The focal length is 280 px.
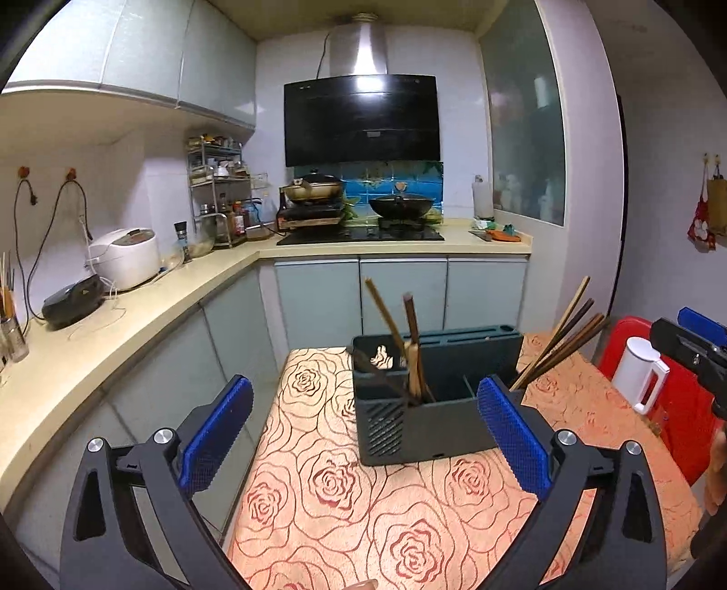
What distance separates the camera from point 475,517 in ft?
0.77

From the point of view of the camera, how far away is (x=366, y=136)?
4.269 feet

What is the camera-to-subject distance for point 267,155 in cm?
145.8

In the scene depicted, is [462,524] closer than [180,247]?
Yes

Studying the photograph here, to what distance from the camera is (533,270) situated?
104.1cm

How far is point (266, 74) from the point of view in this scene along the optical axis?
4.053 feet

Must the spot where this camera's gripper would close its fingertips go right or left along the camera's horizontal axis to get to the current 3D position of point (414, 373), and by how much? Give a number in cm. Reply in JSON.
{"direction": "right", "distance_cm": 4.8}

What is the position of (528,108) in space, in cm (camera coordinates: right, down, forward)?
(72.8, -85.1, 85.2)

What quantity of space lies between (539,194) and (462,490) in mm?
1141

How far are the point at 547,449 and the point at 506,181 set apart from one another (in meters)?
1.55

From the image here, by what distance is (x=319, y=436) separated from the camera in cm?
37.8

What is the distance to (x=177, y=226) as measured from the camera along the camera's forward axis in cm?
96.4

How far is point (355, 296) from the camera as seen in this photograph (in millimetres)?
1193

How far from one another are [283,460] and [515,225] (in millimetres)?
1351

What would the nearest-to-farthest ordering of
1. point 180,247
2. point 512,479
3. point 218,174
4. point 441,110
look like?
point 512,479 < point 180,247 < point 218,174 < point 441,110

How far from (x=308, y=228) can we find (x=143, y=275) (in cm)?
91.8

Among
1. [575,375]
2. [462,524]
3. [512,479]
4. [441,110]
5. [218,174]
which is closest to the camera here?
[462,524]

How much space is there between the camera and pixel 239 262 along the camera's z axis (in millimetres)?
962

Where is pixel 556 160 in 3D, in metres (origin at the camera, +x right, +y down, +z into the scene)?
(0.717, -0.520, 0.757)

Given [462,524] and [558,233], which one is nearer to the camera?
[462,524]

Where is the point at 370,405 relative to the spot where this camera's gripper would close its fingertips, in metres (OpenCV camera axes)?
(0.008, 0.073, 0.147)

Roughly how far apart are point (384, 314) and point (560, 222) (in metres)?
0.95

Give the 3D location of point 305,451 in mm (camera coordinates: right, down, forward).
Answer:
(-82, 213, 351)

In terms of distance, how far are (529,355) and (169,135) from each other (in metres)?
1.55

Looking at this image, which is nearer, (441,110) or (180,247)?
(180,247)

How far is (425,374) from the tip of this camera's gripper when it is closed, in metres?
0.20

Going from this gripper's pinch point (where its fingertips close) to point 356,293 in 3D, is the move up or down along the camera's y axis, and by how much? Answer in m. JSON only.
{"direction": "up", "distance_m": 0.066}
